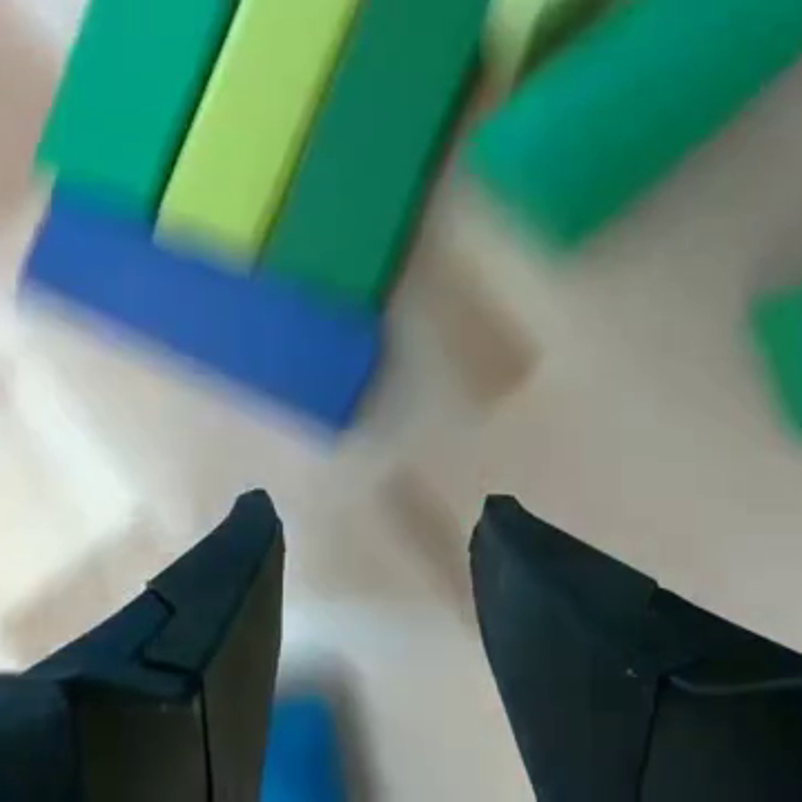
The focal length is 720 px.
Direction to move the gripper sideways, away from the green cylinder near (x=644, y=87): left.
Horizontally in the image, the green block near (x=341, y=230) is, relative to the green cylinder, to the left.
In this shot, the vertical image direction of the green cylinder with respect to the green block near (x=341, y=230) is up.
